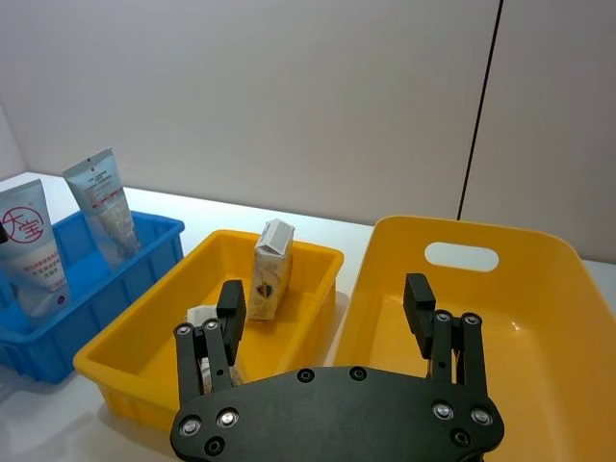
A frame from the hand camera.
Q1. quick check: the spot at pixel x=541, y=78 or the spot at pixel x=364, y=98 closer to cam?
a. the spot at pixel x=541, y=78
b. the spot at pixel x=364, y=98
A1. a. the spot at pixel x=541, y=78

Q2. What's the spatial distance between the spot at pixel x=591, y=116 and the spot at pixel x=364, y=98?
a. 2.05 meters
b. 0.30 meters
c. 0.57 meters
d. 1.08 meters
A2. b. 0.30 meters

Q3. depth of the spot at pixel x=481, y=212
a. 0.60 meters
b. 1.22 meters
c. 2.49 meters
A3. a. 0.60 meters

